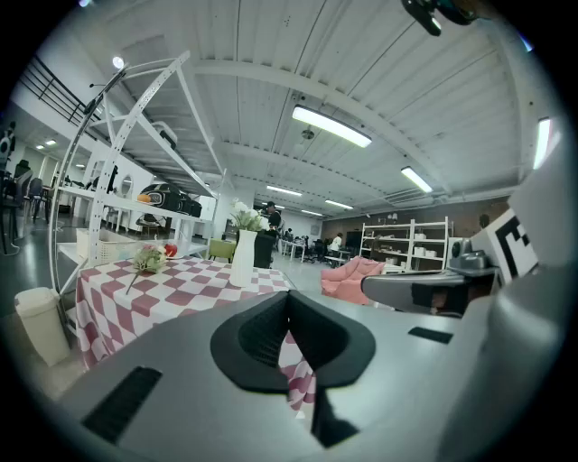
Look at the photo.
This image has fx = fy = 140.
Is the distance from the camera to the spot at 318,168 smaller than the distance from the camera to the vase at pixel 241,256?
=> no
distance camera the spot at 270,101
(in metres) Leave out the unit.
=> 1.57
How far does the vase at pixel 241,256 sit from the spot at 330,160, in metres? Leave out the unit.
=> 3.08
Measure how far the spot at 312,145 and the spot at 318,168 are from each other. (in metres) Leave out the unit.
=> 0.79
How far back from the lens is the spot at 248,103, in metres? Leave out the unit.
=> 1.62
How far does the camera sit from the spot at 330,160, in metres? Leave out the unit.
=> 2.85
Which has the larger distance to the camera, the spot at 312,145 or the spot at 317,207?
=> spot at 317,207
